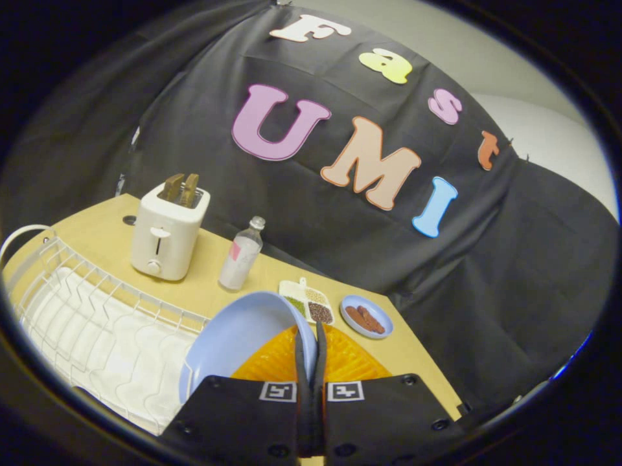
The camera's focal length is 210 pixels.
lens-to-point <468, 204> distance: 84 centimetres
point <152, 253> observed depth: 31 centimetres
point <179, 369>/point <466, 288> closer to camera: point <179, 369>
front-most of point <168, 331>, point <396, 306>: point <168, 331>
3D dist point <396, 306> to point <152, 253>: 99 centimetres
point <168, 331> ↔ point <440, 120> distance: 121 centimetres
